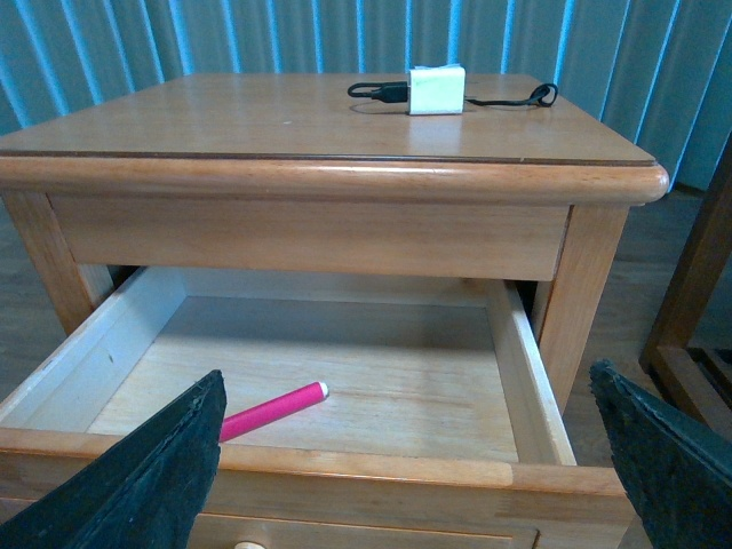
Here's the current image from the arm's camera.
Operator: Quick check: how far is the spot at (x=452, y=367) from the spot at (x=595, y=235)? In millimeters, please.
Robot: Close to 180 millimeters.
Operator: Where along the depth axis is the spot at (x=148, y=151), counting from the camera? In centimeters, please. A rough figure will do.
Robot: 31 centimeters or so.
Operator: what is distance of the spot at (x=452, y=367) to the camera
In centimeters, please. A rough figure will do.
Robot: I'd say 43 centimeters.
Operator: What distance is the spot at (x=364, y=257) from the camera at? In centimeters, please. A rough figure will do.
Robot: Roughly 33 centimeters.
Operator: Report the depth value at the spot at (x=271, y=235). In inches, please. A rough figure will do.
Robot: I'd estimate 13 inches.
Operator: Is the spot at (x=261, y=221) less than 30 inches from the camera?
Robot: yes
